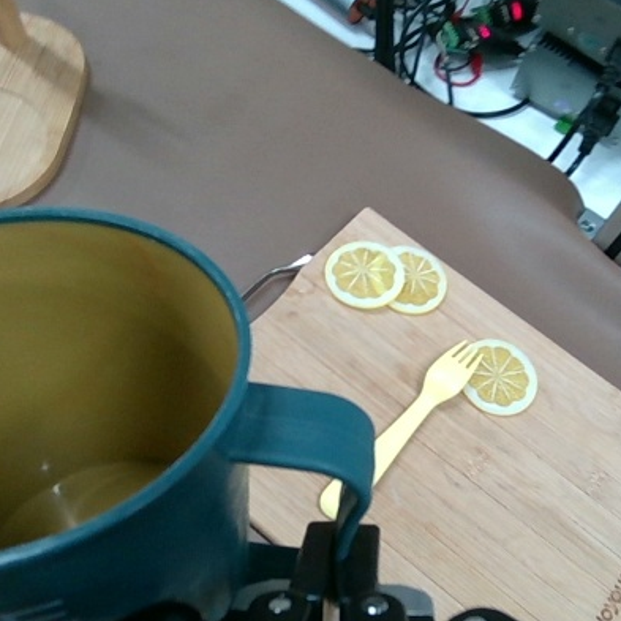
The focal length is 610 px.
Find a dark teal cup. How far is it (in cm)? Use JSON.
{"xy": [71, 419], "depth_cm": 15.9}
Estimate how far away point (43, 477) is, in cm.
16.2
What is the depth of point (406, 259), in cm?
46.9
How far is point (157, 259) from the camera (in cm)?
12.6
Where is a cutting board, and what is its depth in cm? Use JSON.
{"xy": [550, 514], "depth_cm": 40.5}
